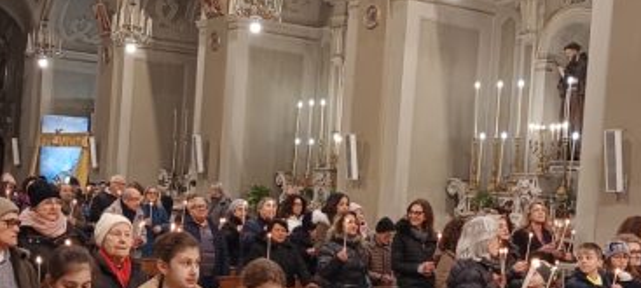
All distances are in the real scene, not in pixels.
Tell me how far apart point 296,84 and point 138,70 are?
418 cm

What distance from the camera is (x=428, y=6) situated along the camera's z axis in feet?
49.1

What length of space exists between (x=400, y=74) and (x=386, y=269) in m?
5.84

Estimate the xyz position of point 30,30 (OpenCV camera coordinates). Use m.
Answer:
(-7.11, -2.78, 26.06)

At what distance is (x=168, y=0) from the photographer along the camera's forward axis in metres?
22.0

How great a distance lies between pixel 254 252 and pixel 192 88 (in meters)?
13.2

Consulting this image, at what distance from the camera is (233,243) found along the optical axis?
11.0m

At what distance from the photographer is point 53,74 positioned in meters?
25.6

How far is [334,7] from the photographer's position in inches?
749

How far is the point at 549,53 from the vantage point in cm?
1565

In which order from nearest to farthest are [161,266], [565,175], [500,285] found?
[161,266] → [500,285] → [565,175]

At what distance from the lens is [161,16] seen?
21995 mm

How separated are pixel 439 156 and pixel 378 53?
173 cm

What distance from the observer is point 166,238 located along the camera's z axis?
404cm

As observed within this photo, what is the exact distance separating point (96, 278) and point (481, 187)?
11.1 m

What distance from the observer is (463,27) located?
613 inches

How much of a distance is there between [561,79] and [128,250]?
11.3 metres

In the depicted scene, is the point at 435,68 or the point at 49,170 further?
the point at 49,170

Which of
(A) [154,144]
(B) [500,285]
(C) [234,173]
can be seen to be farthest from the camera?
(A) [154,144]

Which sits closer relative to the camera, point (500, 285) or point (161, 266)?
point (161, 266)

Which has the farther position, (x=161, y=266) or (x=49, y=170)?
(x=49, y=170)

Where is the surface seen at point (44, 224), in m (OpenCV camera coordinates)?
(-1.47, 0.43, 5.64)

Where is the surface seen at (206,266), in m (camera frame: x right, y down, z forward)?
(-1.01, 1.09, 9.37)
